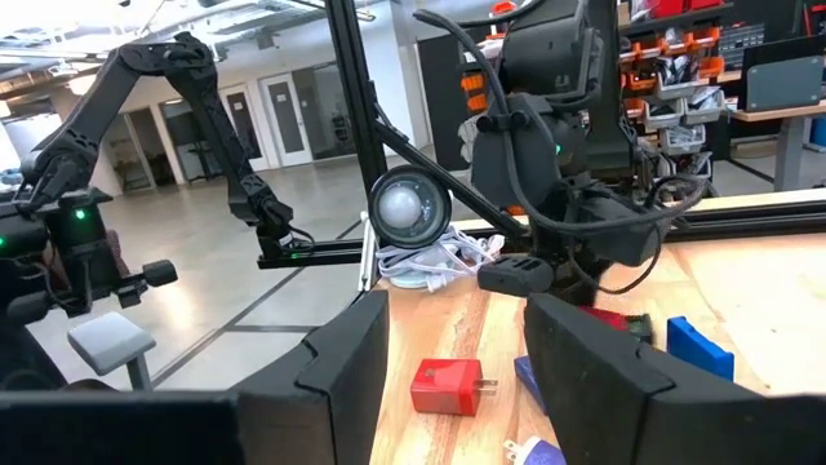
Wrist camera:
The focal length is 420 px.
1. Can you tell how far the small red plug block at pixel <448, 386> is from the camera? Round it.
36 centimetres
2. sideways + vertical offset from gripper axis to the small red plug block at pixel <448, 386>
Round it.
2 centimetres right, 19 centimetres down
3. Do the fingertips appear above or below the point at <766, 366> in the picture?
above
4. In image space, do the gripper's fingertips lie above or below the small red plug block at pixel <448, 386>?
above
